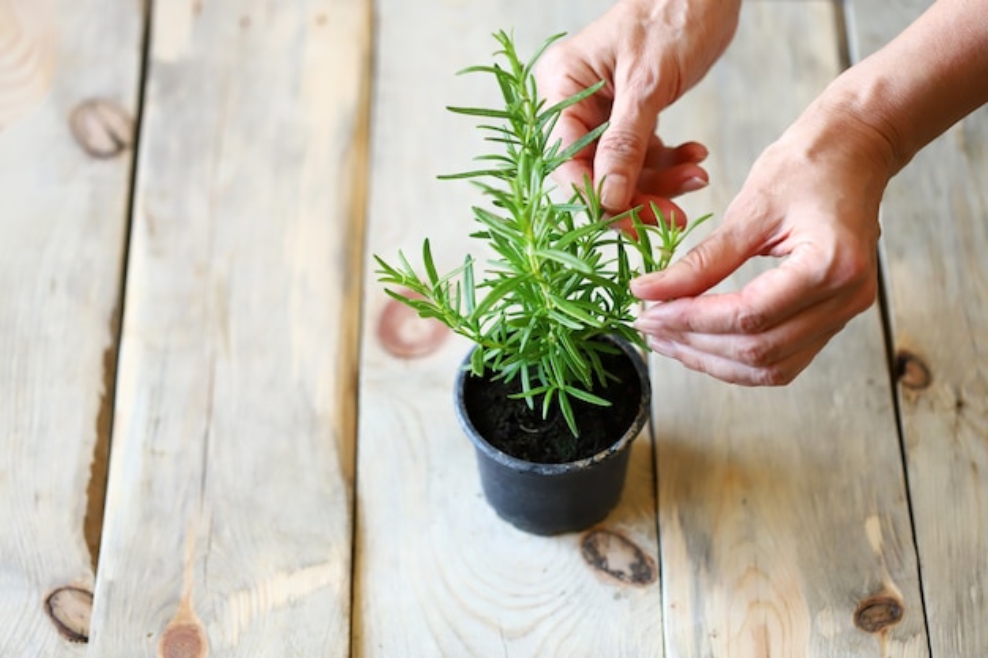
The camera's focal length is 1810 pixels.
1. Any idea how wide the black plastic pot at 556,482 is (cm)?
approx. 8.3 cm
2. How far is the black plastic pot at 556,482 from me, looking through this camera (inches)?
approx. 33.8 in
